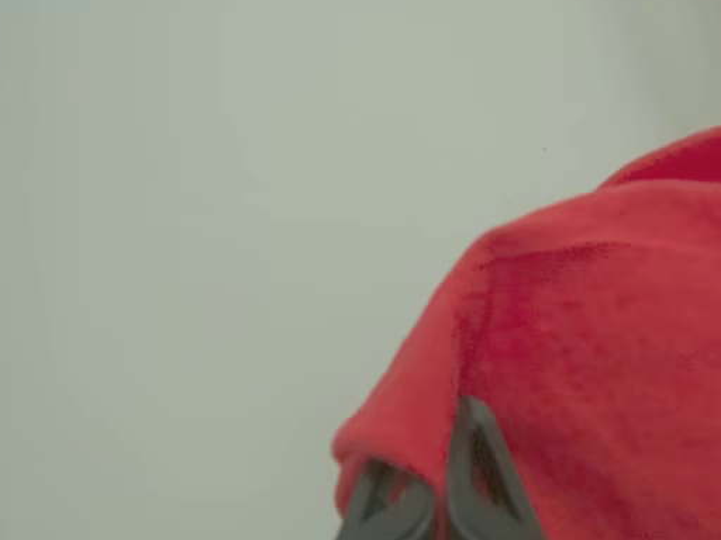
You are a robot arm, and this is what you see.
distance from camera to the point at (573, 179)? 98.0 centimetres.
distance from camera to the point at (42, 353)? 58.3 centimetres.
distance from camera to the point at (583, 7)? 105.1 centimetres.
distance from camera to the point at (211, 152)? 68.9 centimetres.
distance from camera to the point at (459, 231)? 84.1 centimetres.
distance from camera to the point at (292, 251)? 71.9 centimetres.
